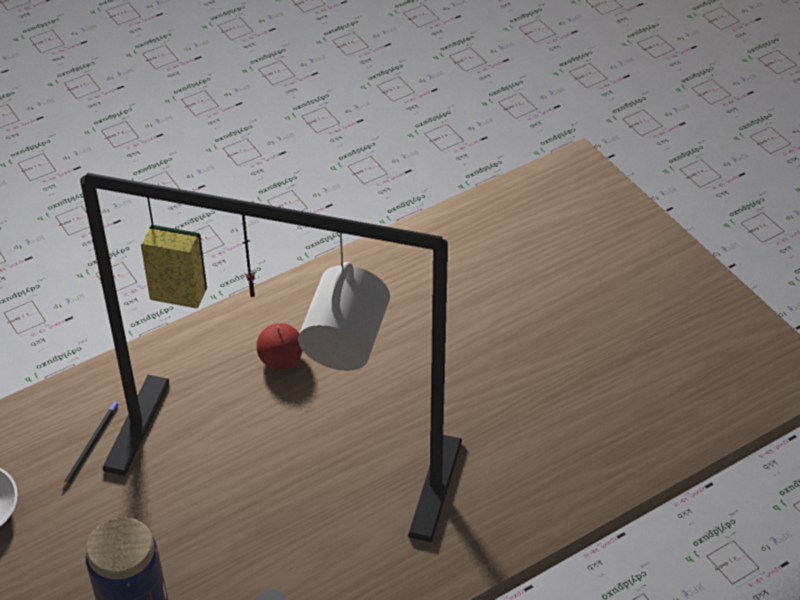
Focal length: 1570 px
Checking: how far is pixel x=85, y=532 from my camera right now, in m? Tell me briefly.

Its depth is about 1.93 meters.

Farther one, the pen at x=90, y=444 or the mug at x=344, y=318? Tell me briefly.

That would be the pen.

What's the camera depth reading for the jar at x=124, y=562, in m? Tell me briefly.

1.72 meters, roughly.

